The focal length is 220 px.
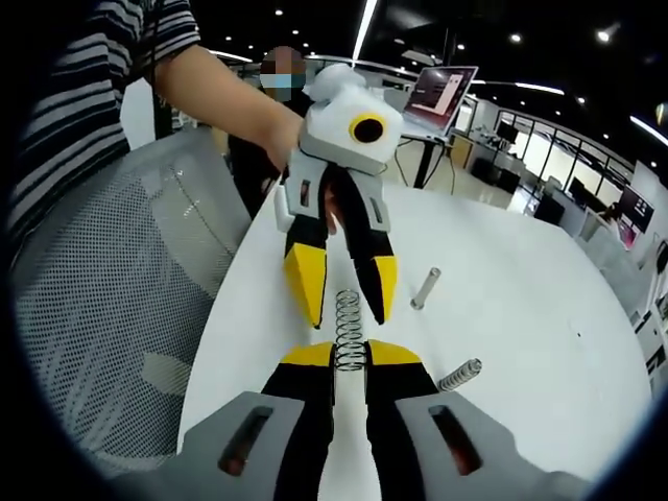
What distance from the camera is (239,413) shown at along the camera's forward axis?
4.5 cm

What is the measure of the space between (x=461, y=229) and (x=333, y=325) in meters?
0.36

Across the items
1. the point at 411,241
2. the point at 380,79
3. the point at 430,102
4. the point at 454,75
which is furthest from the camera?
the point at 380,79

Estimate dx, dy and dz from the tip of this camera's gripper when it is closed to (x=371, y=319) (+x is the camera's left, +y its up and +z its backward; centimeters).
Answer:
(-2.6, -1.5, -10.0)

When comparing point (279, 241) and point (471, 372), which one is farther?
point (279, 241)

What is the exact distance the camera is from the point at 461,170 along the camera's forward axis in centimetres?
420.1

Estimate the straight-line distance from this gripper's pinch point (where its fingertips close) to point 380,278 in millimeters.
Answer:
51

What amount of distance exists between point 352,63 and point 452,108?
17.618 ft

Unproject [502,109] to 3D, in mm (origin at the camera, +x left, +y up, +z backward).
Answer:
(-4049, 3519, -3659)

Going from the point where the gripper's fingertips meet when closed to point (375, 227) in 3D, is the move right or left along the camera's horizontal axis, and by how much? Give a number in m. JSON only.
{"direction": "right", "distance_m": 0.020}

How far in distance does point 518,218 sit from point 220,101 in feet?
2.77

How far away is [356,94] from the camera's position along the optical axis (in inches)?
5.23

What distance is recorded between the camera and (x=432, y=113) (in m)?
0.55

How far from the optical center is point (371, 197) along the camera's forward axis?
180 mm

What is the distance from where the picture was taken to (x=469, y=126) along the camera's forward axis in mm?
4258

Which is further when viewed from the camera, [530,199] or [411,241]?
[530,199]

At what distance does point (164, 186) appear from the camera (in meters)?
0.19

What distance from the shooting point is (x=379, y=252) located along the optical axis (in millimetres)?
157

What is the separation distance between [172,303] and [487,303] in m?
0.41

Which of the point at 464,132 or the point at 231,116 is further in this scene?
the point at 464,132

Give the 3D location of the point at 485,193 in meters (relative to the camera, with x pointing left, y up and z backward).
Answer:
(-2.609, 0.986, -3.349)

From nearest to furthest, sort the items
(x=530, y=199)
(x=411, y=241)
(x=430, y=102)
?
(x=411, y=241)
(x=430, y=102)
(x=530, y=199)

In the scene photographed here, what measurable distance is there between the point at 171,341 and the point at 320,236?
20.1cm

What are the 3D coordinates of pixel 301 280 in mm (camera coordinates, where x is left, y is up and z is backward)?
(24, -19, -123)

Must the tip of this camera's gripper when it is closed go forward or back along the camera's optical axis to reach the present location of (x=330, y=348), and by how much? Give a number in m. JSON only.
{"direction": "back", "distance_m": 0.025}

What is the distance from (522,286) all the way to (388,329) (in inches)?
11.52

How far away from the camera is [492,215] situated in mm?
537
